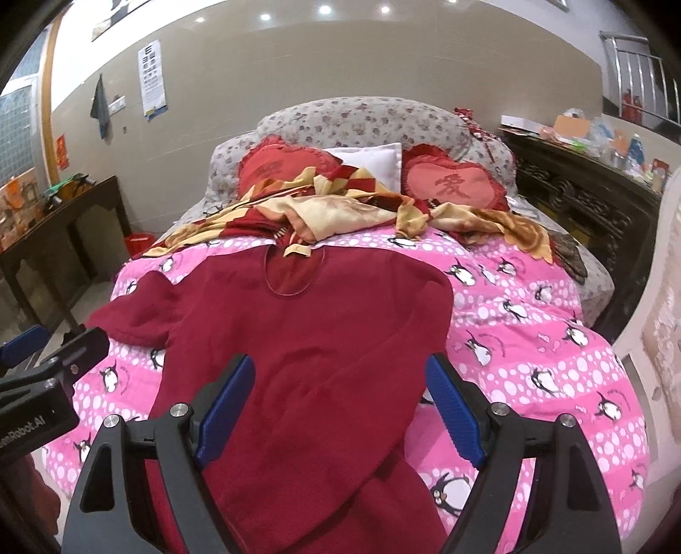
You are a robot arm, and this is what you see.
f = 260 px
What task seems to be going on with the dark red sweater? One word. Folding
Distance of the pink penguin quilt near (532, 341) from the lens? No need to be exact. 32 cm, roughly.
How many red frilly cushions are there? There are two red frilly cushions.
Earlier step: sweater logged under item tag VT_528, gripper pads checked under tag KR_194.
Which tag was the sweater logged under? The sweater was logged under tag VT_528.
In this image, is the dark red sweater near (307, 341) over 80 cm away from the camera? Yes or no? No
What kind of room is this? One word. Bedroom
